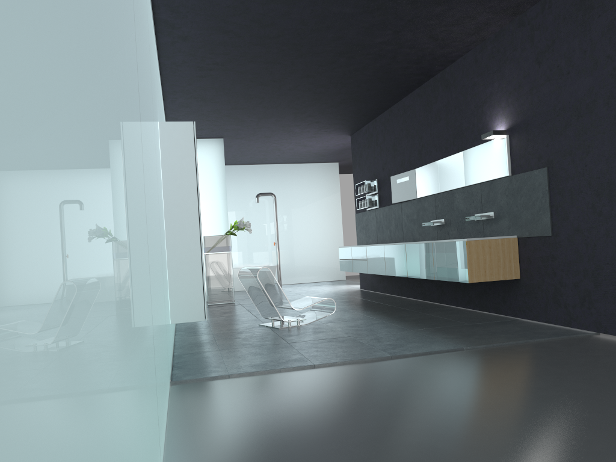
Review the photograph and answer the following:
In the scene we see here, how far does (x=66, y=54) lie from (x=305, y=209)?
15.9 metres

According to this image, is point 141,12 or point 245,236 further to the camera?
point 245,236

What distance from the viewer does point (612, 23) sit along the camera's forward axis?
521cm

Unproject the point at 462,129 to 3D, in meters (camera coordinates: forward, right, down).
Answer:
(8.04, 2.32, -1.71)

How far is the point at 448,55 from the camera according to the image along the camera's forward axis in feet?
25.7

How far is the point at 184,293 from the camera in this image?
5.85 metres

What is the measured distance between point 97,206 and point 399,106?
9696 millimetres

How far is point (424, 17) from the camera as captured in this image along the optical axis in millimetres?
6441

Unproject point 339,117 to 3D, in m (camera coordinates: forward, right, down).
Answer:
(11.19, 0.66, -2.62)

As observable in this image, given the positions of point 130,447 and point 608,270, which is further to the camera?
point 608,270

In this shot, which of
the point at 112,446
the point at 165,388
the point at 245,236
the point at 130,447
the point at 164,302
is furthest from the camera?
the point at 245,236

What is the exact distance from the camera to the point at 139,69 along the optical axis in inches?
115

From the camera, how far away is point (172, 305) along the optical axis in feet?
19.1

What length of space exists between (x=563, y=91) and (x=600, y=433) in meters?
4.23

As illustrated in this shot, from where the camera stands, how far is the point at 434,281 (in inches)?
364

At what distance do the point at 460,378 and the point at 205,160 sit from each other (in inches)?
367

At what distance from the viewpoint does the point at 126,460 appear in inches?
52.4

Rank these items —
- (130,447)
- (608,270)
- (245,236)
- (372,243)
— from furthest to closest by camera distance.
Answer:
(245,236), (372,243), (608,270), (130,447)

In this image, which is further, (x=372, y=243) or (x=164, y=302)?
(x=372, y=243)

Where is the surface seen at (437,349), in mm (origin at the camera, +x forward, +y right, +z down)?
(5303, 1283, 1066)

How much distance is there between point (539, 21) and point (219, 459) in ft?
19.5

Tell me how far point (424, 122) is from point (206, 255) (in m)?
5.33

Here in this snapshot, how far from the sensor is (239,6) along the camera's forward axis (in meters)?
5.87
